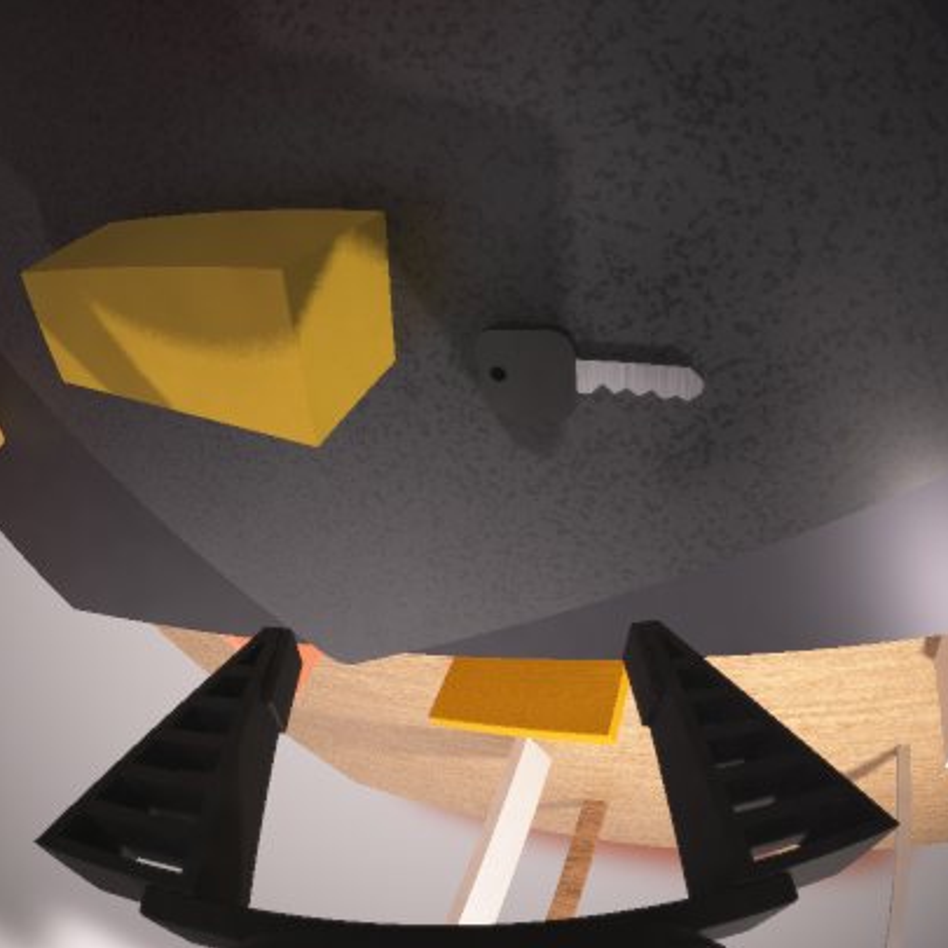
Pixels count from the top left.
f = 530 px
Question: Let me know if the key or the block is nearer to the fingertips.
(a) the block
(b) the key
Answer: b

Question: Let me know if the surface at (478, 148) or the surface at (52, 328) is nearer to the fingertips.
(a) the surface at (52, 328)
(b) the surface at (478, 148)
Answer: b

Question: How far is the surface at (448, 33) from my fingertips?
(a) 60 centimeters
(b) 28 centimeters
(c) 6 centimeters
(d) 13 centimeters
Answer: d

